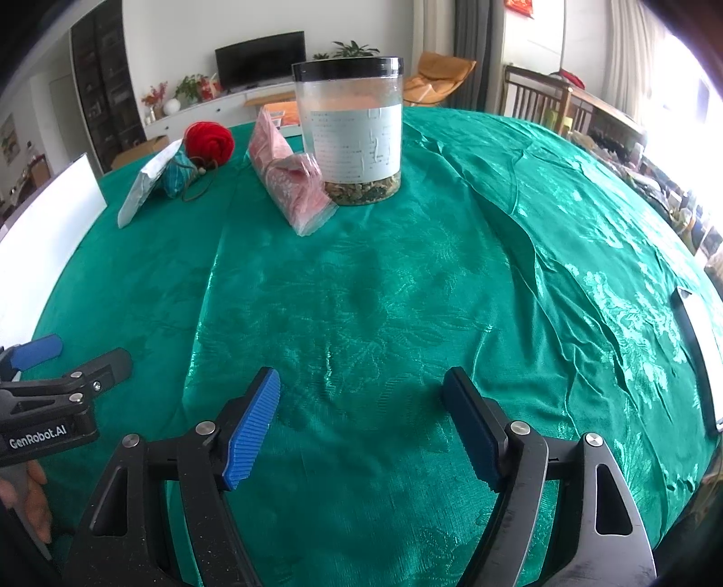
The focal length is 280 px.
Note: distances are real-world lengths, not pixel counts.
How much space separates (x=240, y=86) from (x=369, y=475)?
302.9 centimetres

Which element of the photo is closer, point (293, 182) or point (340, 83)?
point (340, 83)

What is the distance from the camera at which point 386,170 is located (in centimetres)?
19.7

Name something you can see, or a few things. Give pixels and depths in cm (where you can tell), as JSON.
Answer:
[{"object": "clear bag", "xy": [289, 181]}, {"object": "red yarn ball", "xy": [210, 140], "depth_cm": 26.2}, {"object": "white soft mailer", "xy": [147, 190], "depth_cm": 20.8}, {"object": "flat dark-edged slab", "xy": [698, 357]}, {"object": "black lid", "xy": [348, 70], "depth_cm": 13.2}, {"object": "small teal pouch", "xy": [176, 179], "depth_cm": 24.5}]

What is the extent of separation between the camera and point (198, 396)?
0.114m

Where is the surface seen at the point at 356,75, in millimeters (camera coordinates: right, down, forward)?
(0, -142, 136)

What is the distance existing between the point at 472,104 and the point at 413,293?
262.2 cm

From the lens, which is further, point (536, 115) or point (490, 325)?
point (536, 115)

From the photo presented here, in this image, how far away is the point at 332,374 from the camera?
0.123 meters

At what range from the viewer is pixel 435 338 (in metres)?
0.133

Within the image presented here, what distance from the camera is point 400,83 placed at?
0.507ft

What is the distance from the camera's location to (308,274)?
16.4cm

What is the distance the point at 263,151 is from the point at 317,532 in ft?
0.955

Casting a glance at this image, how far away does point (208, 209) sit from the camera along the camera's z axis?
0.733ft

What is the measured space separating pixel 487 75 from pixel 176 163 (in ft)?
8.450

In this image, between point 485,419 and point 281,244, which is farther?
point 281,244

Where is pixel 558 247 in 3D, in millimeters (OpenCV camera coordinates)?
(161, -41, 179)

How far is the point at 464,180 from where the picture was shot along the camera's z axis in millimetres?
232
